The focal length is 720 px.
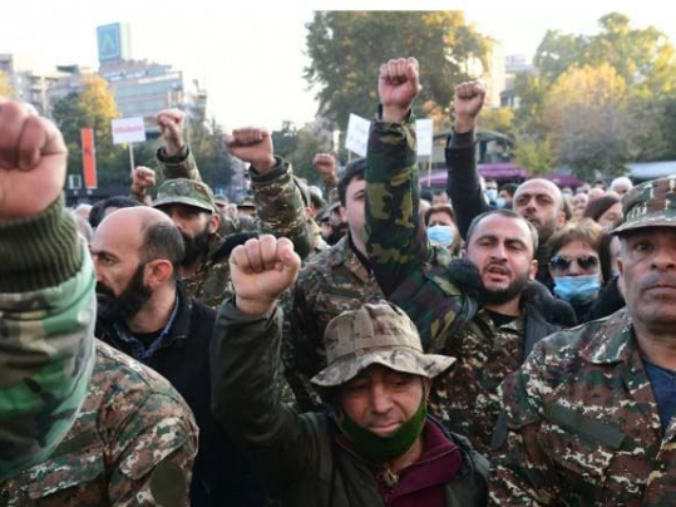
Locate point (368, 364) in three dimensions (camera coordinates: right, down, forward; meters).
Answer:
(0.09, 0.34, 2.18)

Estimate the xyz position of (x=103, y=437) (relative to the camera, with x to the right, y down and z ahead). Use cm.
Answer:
(-61, 48, 185)

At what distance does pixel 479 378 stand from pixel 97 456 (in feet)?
5.06

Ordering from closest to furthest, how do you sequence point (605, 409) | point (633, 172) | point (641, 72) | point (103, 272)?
point (605, 409), point (103, 272), point (633, 172), point (641, 72)

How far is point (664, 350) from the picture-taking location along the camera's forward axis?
2086mm

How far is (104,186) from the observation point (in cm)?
4593

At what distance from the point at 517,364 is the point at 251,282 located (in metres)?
1.29

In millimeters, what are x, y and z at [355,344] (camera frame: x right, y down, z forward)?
(56, 290, 2281)

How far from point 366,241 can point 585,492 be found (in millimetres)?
1120

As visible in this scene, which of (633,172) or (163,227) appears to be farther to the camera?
(633,172)

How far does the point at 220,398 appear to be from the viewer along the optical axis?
2091 millimetres

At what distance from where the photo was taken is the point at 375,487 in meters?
2.20

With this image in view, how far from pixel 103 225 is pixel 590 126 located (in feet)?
130

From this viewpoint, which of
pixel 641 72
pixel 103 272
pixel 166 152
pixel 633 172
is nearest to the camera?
pixel 103 272

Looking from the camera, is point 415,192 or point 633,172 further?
point 633,172

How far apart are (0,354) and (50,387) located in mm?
87

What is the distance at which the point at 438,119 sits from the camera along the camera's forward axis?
3944cm

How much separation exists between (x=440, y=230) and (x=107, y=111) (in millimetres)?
50217

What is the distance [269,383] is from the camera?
210 cm

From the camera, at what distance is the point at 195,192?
425 cm

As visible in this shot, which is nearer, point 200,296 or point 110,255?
point 110,255

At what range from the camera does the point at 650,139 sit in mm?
37869

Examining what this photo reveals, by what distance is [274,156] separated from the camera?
3.43 meters
